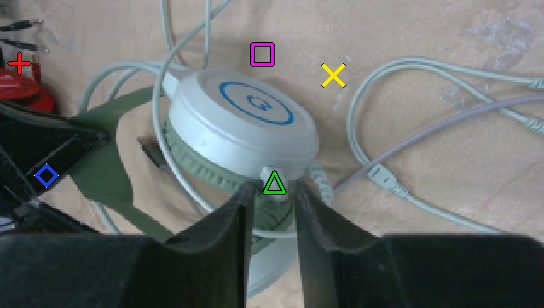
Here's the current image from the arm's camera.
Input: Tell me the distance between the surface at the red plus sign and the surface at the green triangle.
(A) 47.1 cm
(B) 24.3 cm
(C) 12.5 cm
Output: A
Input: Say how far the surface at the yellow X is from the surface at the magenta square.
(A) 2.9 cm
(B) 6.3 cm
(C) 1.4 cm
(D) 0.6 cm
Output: B
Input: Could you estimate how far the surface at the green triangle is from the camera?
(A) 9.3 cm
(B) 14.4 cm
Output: B
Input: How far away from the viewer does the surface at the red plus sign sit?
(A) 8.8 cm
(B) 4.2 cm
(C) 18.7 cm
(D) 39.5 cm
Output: D
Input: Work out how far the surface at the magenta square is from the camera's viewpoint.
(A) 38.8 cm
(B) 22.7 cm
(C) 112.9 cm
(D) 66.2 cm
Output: B
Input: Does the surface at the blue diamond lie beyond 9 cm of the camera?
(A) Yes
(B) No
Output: A
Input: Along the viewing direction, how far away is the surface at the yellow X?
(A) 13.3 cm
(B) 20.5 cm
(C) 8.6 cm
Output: B
